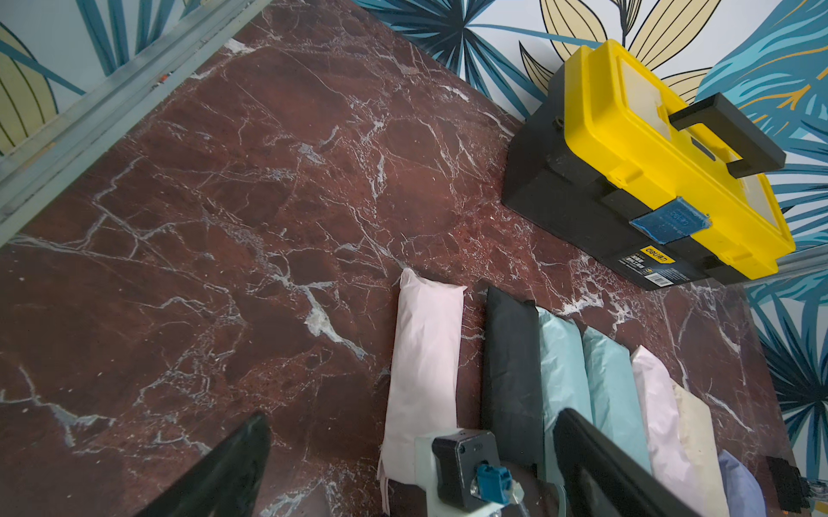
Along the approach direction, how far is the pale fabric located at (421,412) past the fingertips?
104 millimeters
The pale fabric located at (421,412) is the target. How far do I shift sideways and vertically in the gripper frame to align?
7 millimeters to the right, 136 millimeters down
